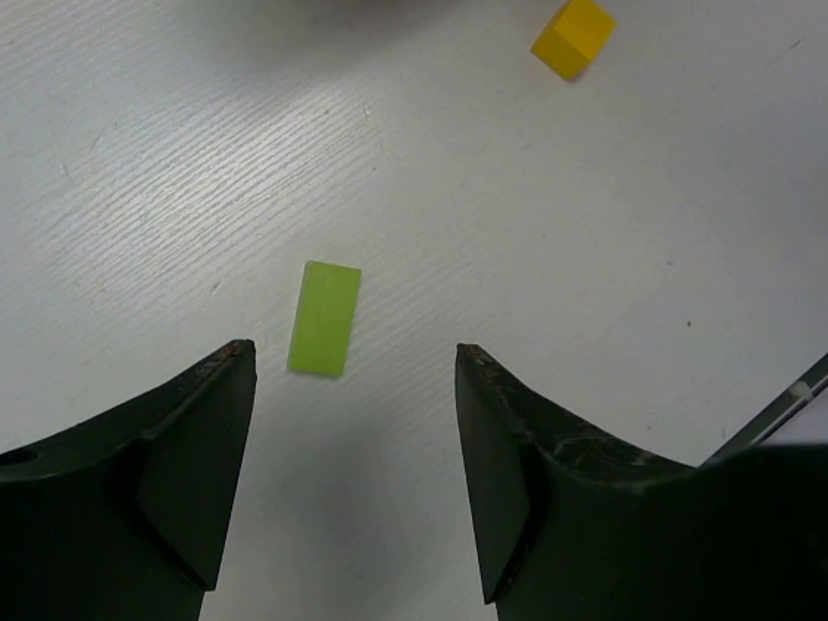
**Any idea how wide the lime green bar located at (x=324, y=317) is (millimetres)?**
25 mm

**Please estimate the real-world length of the lime green bar located at (x=324, y=317), taking its longest visible dimension.
[a] 51 mm
[b] 27 mm**
a

**Find the distance between the yellow cube located at (x=574, y=36) and the camera.
[a] 165 mm
[b] 452 mm
[c] 273 mm**
c

